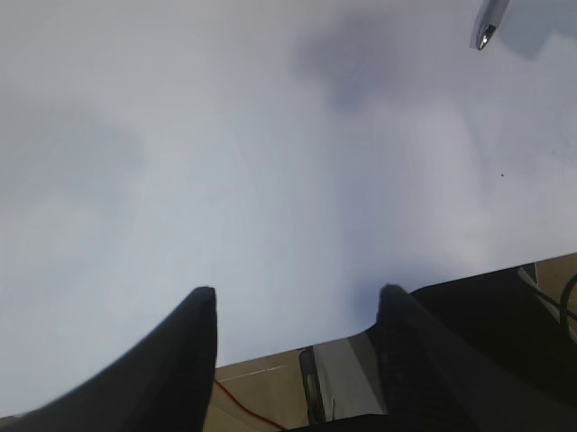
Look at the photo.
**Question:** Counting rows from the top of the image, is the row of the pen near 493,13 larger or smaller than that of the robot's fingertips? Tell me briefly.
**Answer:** The row number is smaller for the pen near 493,13.

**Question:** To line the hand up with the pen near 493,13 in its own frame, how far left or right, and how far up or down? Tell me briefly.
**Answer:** Move 13.6 cm right and 8.2 cm up.

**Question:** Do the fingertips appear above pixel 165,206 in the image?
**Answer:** No.

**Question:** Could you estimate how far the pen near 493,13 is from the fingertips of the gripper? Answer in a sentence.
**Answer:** The Euclidean distance from the gripper fingertips to the pen near 493,13 is 28.1 cm.

